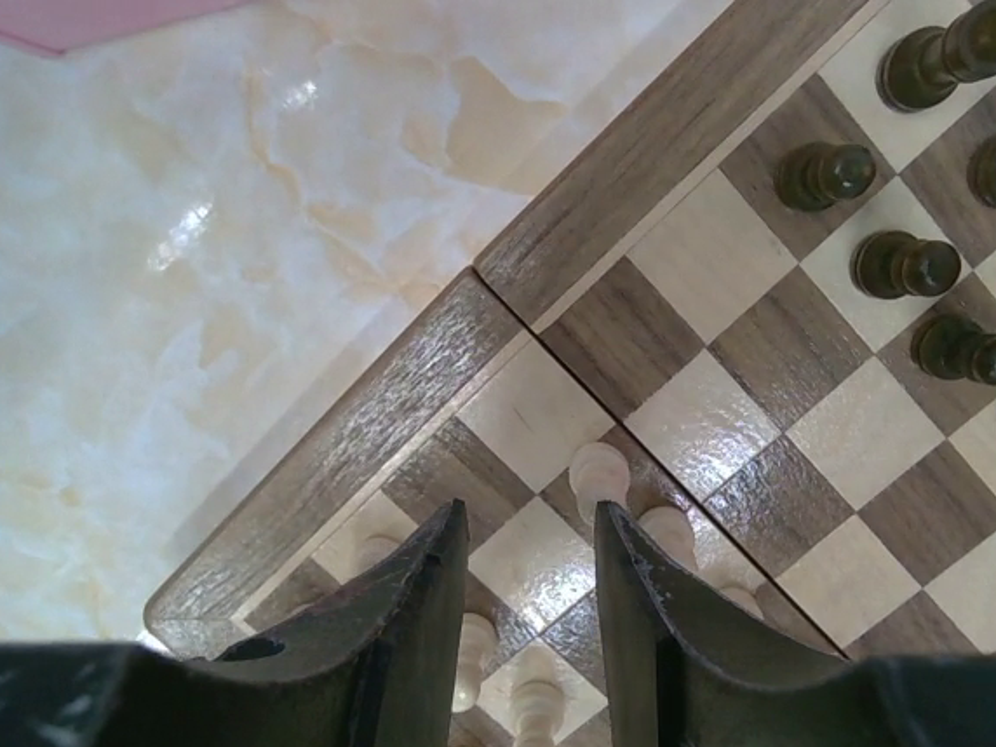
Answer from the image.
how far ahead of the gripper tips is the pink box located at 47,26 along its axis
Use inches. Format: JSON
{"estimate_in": 3.8}

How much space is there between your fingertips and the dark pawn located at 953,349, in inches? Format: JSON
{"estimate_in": 4.1}

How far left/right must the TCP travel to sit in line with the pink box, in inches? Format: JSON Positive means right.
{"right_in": -4.5}

